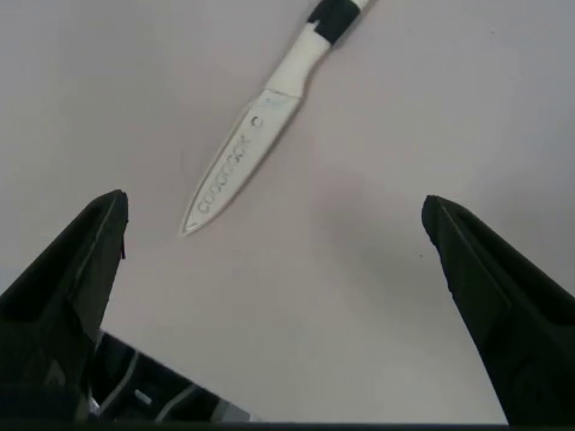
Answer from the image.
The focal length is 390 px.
Distance of the point at <14, 194> relative to the knife at pixel <256, 132>? Give it in centimetres.
approximately 20.7 centimeters
Depth reading at the knife at pixel <256, 132>? Give it in centimetres.
approximately 27.1 centimeters
Estimate the camera's range to the point at <401, 331>. Give it in centimetres.
approximately 26.0 centimeters
Depth of the point at <386, 346> from the viewer? Give it in centimetres.
approximately 26.1 centimeters
